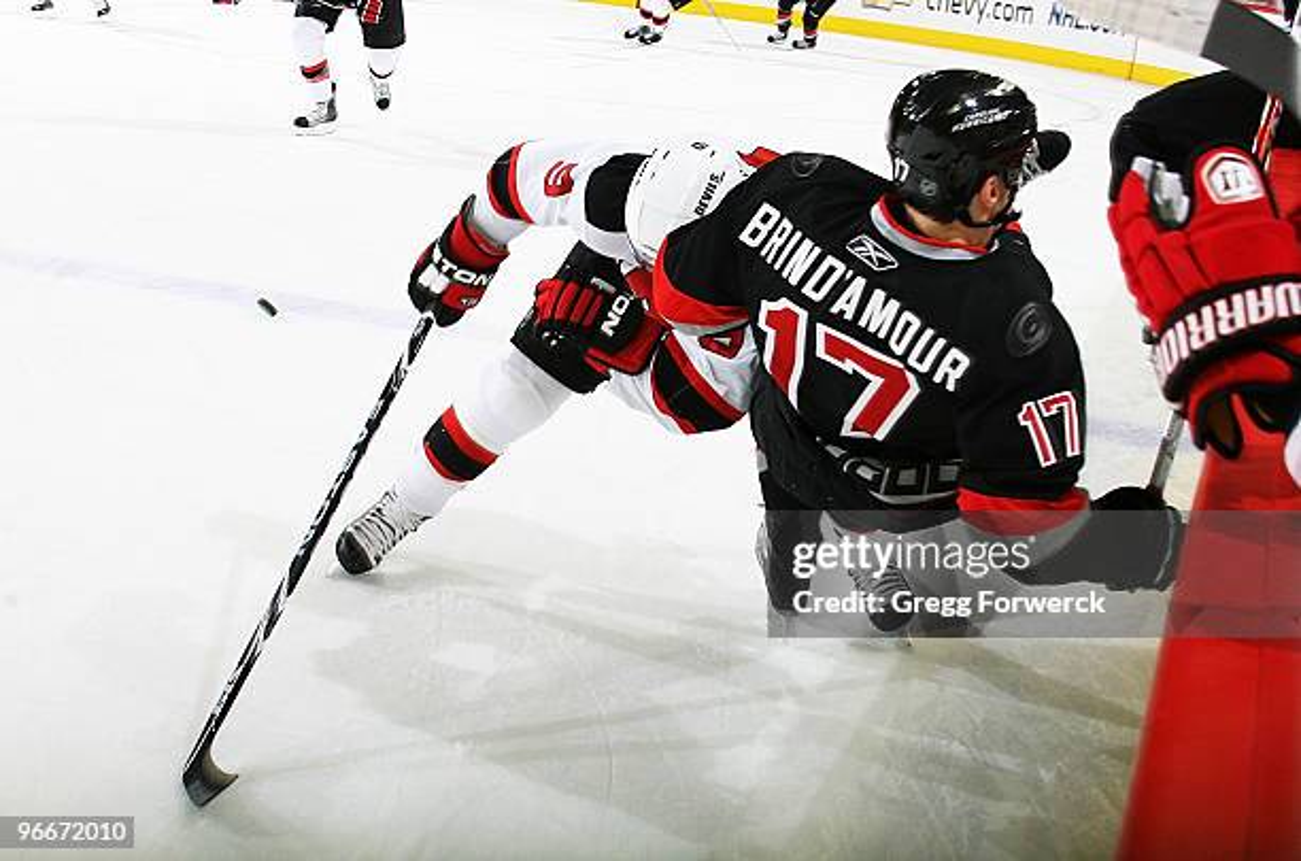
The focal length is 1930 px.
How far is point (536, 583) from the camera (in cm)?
443.2
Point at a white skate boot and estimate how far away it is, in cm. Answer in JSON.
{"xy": [375, 534], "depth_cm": 433.3}
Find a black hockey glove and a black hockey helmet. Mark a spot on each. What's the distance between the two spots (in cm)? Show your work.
Black hockey glove: pixel (596, 322), depth ~ 411.3 cm
Black hockey helmet: pixel (957, 141), depth ~ 336.1 cm
Gap across the image ~ 70.5 cm
Depth gap = 411.3 - 336.1 = 75.2 cm
Distance = sqrt(gap across the image**2 + depth gap**2) = sqrt(70.5**2 + 75.2**2) = 103.1 cm
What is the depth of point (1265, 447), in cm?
305.0
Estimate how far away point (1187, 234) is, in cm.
299.8
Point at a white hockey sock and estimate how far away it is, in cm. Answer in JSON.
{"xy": [479, 430], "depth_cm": 423.8}
